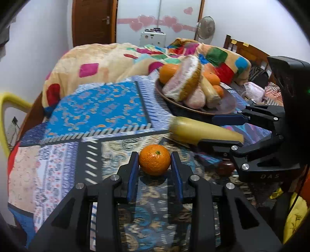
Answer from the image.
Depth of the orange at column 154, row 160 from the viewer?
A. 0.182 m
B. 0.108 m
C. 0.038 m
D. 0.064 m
B.

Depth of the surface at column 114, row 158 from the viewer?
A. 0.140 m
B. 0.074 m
A.

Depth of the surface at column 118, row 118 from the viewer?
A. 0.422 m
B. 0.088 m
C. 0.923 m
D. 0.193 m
D.

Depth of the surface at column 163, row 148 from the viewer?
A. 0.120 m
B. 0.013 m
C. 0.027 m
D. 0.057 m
A.

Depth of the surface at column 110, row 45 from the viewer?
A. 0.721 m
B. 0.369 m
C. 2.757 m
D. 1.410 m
A.

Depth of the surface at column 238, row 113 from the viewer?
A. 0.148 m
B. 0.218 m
A.

